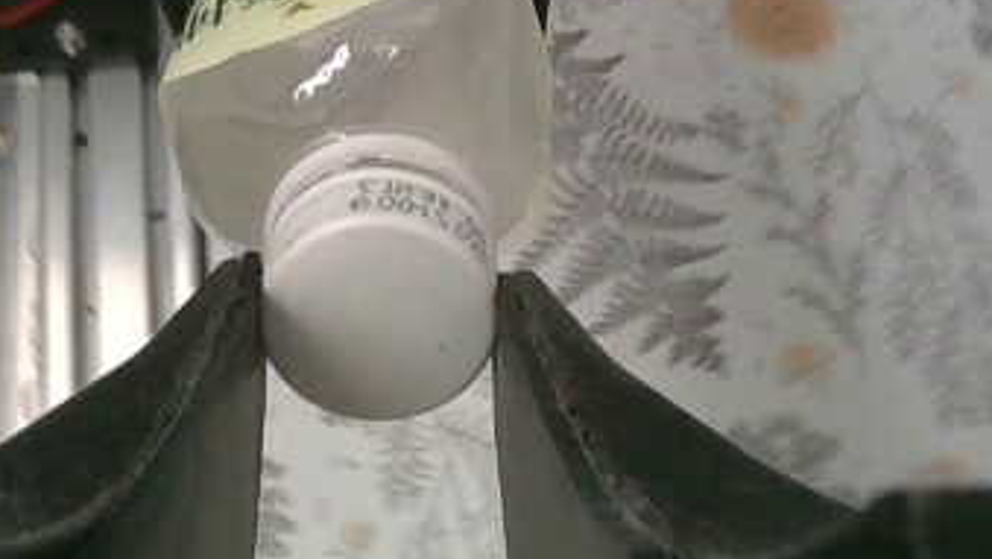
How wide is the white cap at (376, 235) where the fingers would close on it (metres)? 0.028 metres
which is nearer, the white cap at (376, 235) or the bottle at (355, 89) The white cap
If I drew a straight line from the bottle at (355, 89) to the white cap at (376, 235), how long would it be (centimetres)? 3.9 centimetres
